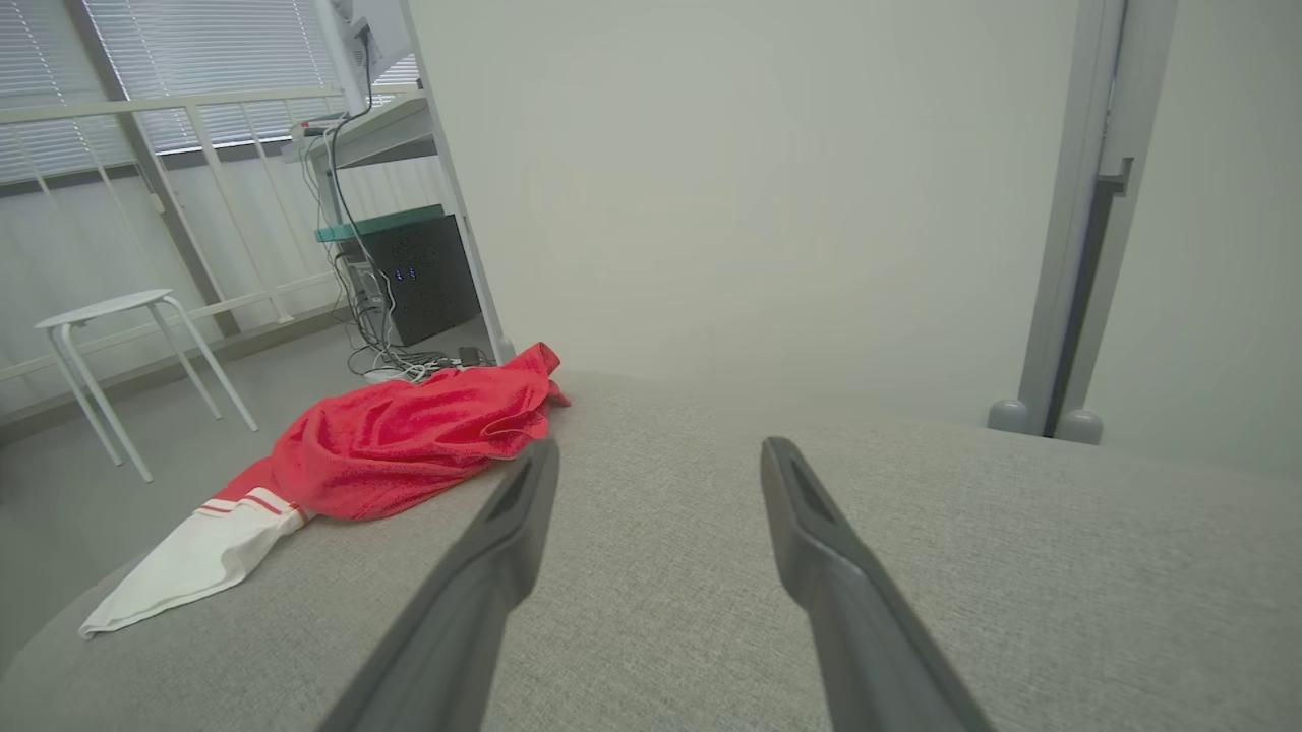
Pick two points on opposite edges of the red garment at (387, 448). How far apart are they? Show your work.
Actual size ≈ 28.8 cm
Edge pixels: (218, 497), (566, 397)
Apparent size = √((566 − 218)² + (497 − 397)²) = 362 px
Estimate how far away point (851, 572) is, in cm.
7.3
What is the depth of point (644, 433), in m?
0.377
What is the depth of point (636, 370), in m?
0.934
